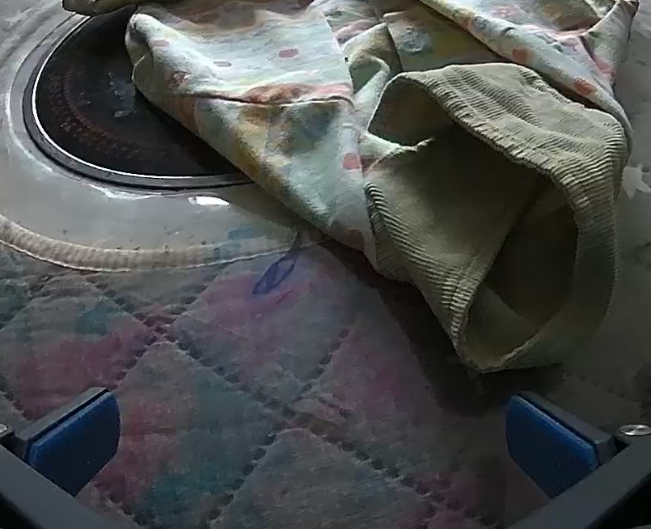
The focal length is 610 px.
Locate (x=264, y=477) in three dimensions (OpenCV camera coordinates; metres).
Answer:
(-0.017, 0.061, 0.164)

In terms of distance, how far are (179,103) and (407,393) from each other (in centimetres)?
16.6

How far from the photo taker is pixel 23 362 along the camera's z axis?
0.621 ft

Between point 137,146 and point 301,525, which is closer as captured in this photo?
point 301,525

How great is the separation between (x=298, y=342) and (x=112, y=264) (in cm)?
7.9

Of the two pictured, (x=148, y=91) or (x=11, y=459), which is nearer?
(x=11, y=459)

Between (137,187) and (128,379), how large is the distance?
0.314 feet

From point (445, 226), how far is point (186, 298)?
9.1 cm

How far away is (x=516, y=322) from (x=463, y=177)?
64 mm

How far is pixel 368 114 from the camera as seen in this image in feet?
0.83

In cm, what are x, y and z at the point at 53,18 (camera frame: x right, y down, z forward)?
(-18.8, -17.0, 36.2)

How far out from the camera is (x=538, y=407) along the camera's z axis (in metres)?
0.12

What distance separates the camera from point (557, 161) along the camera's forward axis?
15.9 centimetres

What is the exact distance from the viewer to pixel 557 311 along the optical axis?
0.18 meters

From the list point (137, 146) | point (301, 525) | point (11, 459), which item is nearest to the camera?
point (11, 459)

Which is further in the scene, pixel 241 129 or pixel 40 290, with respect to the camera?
pixel 241 129

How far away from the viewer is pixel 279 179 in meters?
0.23

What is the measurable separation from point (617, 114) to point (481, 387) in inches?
4.40

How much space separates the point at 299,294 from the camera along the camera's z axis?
0.20 m

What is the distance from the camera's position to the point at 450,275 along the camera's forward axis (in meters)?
0.17

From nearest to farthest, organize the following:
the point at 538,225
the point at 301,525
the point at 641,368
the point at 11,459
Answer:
the point at 11,459, the point at 301,525, the point at 641,368, the point at 538,225

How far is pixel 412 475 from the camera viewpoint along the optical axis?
163 mm

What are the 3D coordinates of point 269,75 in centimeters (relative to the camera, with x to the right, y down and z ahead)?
(-2.6, -8.8, 27.1)
